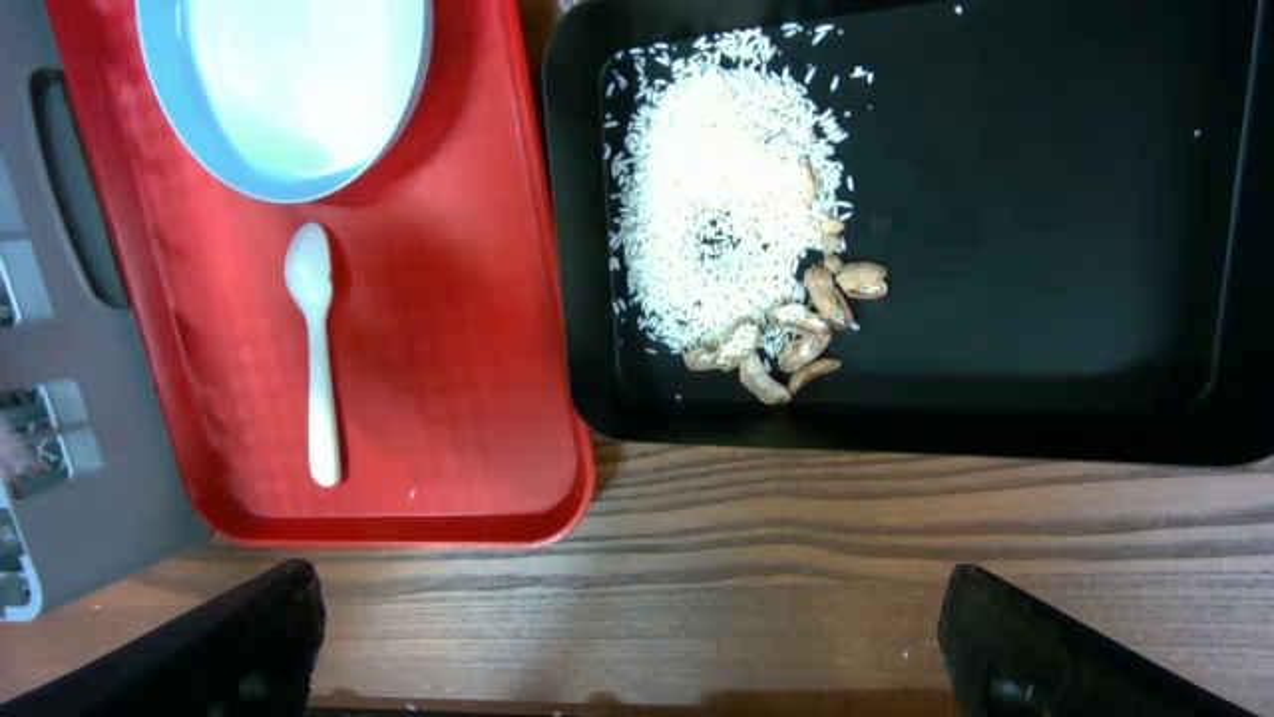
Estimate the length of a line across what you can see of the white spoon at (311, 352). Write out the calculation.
Physical size ~ 15.6 cm
Edge pixels: (306, 226), (317, 482)
Size in the image = sqrt((317 - 306)**2 + (482 - 226)**2) = 256 px
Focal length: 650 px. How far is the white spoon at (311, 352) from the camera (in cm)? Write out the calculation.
Distance = focal length * physical size / size in the image = 650 * 15.6 / 256 = 39.6 cm
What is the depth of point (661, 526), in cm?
34.1
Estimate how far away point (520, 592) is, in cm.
37.8
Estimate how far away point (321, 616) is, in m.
0.100
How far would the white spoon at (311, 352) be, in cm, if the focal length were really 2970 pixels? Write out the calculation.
Distance = focal length * physical size / size in the image = 2970 * 15.6 / 256 = 181.0 cm
